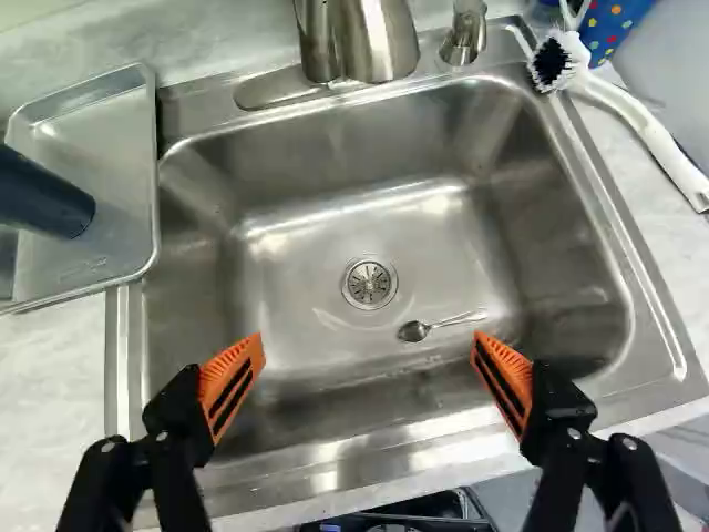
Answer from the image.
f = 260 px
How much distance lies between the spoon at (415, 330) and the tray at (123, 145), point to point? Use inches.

~20.7 in

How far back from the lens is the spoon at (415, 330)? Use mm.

~489 mm

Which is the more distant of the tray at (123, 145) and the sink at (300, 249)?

the sink

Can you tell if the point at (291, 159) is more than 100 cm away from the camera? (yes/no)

no

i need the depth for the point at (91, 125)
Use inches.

~14.6 in

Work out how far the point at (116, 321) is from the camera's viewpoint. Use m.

~0.303 m

